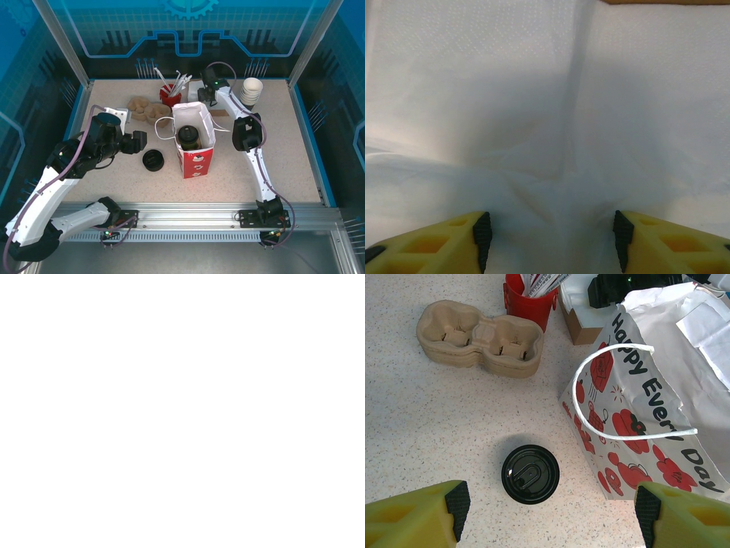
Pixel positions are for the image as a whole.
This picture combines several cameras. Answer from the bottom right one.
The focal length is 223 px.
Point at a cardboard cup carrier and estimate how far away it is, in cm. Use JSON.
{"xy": [479, 339], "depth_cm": 38.2}
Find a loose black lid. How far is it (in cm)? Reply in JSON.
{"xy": [530, 474], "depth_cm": 35.5}
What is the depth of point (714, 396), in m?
0.28
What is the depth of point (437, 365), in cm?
44.1
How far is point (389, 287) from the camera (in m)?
0.49
